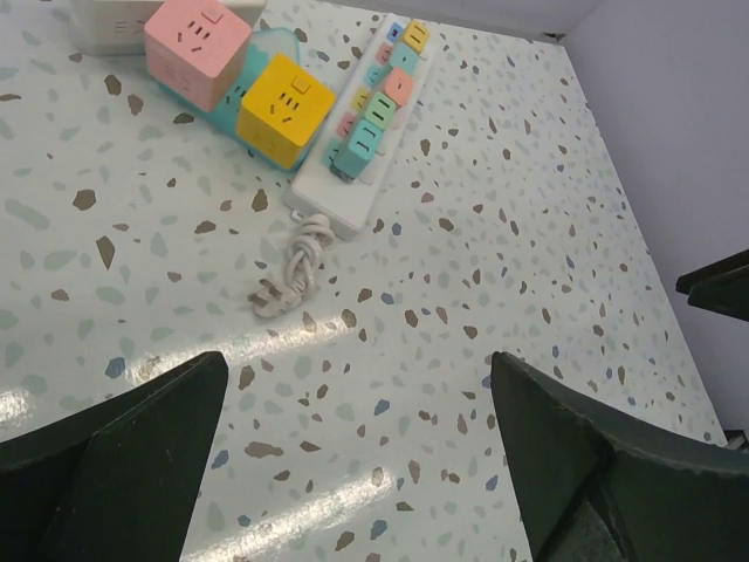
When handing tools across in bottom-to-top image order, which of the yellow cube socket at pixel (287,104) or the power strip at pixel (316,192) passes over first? the power strip
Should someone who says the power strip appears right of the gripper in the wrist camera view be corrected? yes
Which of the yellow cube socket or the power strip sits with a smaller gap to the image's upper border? the yellow cube socket
